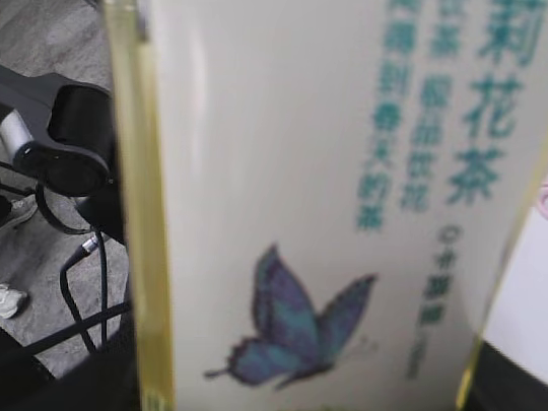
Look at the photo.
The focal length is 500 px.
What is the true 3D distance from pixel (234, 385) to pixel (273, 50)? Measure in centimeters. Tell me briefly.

The straight-line distance between pixel (234, 385) and pixel (273, 50) is 4.6 cm.

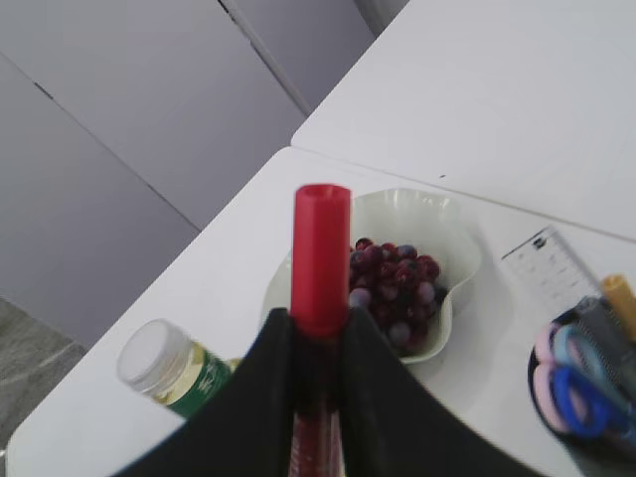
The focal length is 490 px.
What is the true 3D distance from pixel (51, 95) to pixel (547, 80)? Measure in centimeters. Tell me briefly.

The straight-line distance between pixel (51, 95) and pixel (547, 80) is 103.0 cm.

